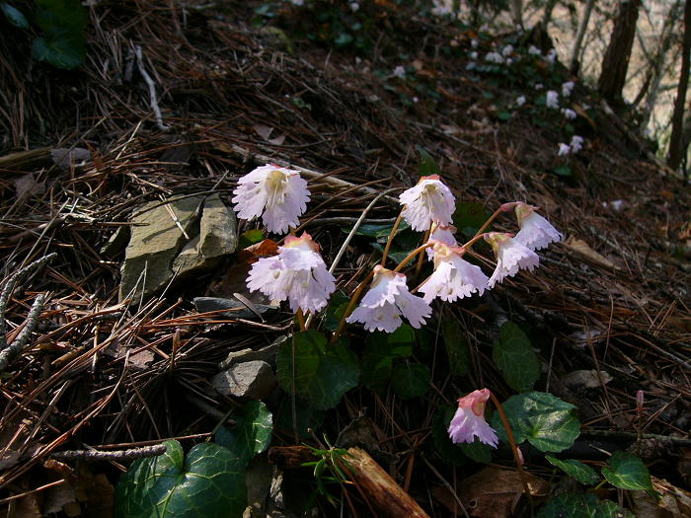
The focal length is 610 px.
(1) The length of the cluster of white blossoms seen at column 387, row 285 is what in cm? Format: JSON
Solution: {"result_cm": 9.5}
(2) Confirm or deny: the drooping flower bell seen at column 294, row 275 is wider than 4.5 centimetres. Format: JSON
Solution: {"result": false}
(3) The brown dry leaf seen at column 498, row 491 to the cluster of white blossoms seen at column 387, row 285, how far in cm? Format: JSON
Solution: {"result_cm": 7.4}
(4) Estimate the real-world distance between the gray rock seen at column 155, row 246 and the drooping flower bell seen at column 294, row 275. [cm] Format: JSON
Solution: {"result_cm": 7.8}
